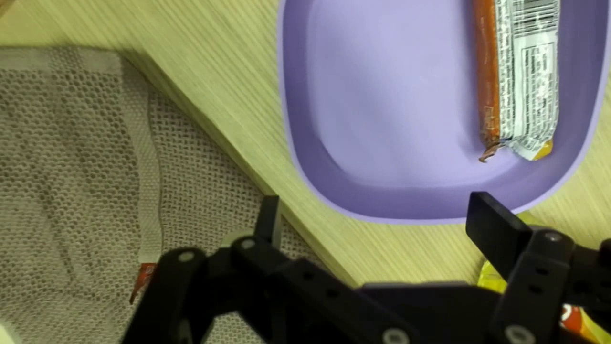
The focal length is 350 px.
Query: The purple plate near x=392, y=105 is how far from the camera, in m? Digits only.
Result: 0.238
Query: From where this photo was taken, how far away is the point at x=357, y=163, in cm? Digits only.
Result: 25.1
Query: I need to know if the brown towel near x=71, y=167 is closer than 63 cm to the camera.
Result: Yes.
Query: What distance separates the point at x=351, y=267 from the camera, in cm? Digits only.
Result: 28.1
